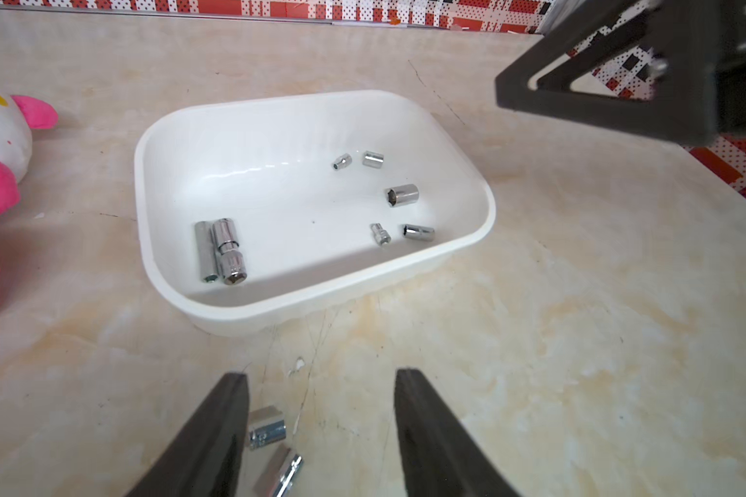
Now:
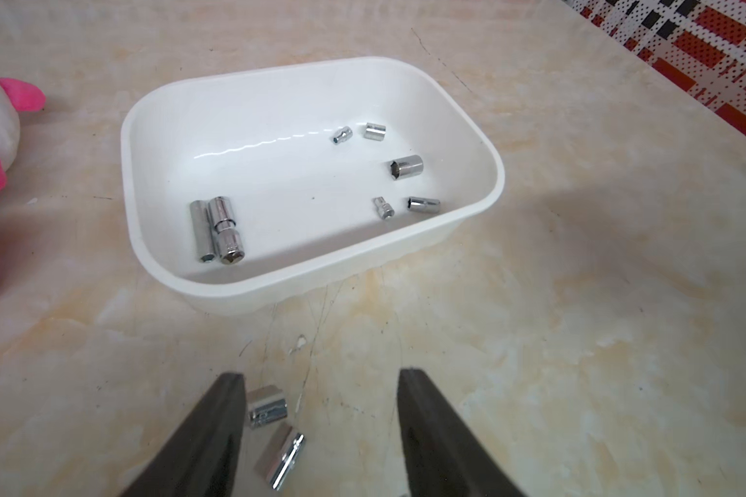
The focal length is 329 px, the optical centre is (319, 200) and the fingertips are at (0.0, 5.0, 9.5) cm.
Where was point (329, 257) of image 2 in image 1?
[329, 284]
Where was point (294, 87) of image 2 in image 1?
[298, 116]
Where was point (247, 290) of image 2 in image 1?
[249, 312]
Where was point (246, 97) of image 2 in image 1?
[253, 124]
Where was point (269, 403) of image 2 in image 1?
[268, 425]
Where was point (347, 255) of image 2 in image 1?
[347, 282]
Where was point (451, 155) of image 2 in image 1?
[445, 186]
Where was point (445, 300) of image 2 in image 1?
[437, 326]
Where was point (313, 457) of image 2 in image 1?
[310, 479]
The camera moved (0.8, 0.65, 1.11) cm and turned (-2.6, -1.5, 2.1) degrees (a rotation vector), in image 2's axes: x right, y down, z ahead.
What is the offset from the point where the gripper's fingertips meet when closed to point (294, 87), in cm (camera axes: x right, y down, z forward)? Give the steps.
Match in image 1: (298, 116)
Lens distortion: small, but non-square pixels can throw off triangulation
Estimated depth ~ 27.8 cm
Right of the camera ~ -2.1 cm
Down from the camera ~ -9.0 cm
Offset = (right, down, depth) - fingertips = (-2.1, -9.0, 27.8) - (0.0, 5.0, 9.5) = (-2.1, -14.0, 18.3) cm
Would closing now pinch that exact spot? no
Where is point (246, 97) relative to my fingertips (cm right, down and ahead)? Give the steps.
Match in image 1: (253, 124)
Lens distortion: small, but non-square pixels can throw off triangulation
Estimated depth ~ 26.5 cm
Right of the camera ~ -5.9 cm
Down from the camera ~ -7.8 cm
Offset = (right, down, depth) - fingertips = (-5.9, -7.8, 26.5) - (0.0, 5.0, 9.5) = (-5.9, -12.8, 17.0) cm
Would closing now pinch that exact spot? no
